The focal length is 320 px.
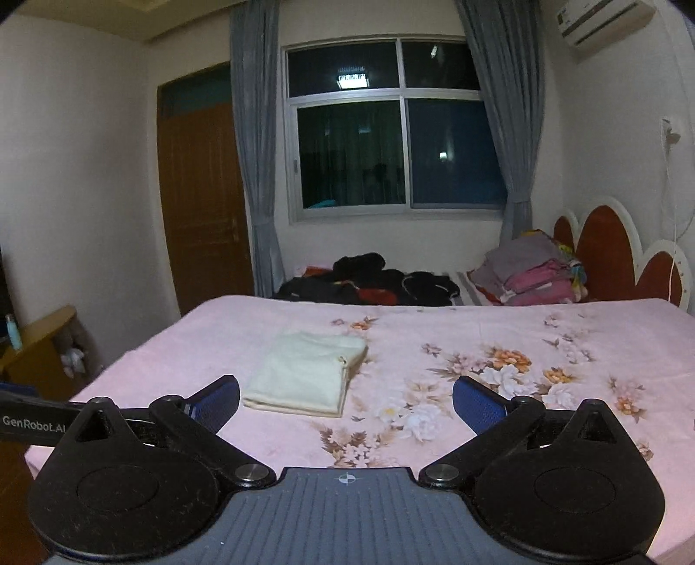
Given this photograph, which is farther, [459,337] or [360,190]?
[360,190]

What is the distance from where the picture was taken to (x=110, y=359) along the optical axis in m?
2.007

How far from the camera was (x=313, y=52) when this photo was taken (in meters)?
1.993

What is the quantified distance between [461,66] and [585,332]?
2196 mm

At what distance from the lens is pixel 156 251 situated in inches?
102.07

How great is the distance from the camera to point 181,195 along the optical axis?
2437 mm

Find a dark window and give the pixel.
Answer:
(391, 144)

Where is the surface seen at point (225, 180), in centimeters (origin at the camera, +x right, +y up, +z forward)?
(-94.8, 95.6, 234.5)

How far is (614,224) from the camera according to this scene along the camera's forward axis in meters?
1.262

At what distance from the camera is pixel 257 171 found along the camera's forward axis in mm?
2147

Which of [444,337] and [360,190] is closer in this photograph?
[444,337]

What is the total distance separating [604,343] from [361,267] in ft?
4.787

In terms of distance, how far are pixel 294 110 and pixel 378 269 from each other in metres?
1.419

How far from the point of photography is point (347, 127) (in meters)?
2.184

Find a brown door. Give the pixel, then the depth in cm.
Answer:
(200, 196), 241.6 cm

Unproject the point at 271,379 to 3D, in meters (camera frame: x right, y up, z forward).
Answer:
(-0.135, -0.148, 0.583)

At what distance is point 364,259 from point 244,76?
1.641 meters

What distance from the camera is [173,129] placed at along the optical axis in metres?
2.257
